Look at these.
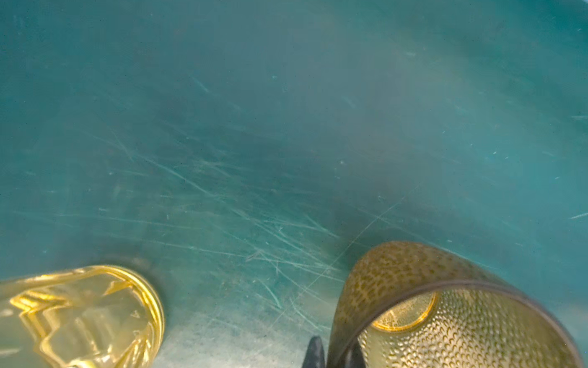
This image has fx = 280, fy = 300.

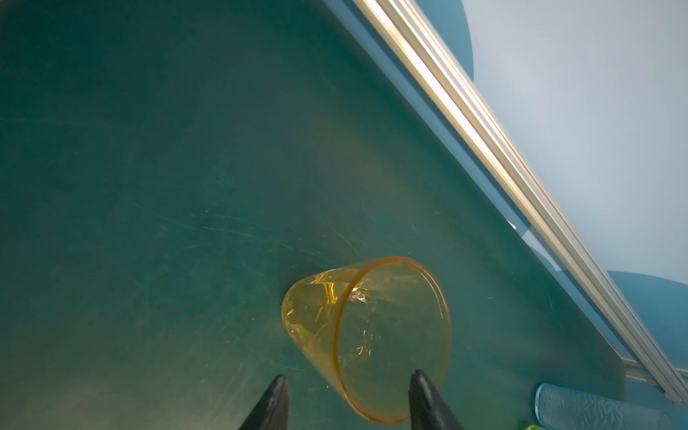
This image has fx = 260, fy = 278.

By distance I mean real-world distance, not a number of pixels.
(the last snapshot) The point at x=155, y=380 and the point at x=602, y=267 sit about 25.1 inches from each other.
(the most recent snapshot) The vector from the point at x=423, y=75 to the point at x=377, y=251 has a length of 7.2 inches.
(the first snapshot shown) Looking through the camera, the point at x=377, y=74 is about 6.6 inches away.
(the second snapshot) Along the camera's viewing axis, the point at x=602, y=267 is 16.9 inches out.
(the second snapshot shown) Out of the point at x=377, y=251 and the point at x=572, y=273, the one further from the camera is the point at x=572, y=273.
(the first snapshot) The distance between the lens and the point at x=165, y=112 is 6.3 inches.
